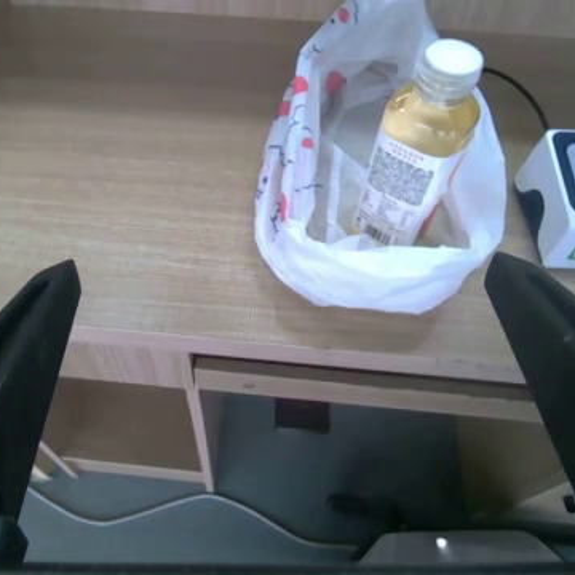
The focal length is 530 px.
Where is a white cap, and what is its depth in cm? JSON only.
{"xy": [449, 66], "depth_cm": 32.3}
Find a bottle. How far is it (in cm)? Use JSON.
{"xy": [432, 112], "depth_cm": 34.4}
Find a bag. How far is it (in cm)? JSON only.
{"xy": [347, 272], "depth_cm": 36.2}
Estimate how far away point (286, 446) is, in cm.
104.1
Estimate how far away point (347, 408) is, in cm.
108.9
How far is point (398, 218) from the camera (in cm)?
41.1
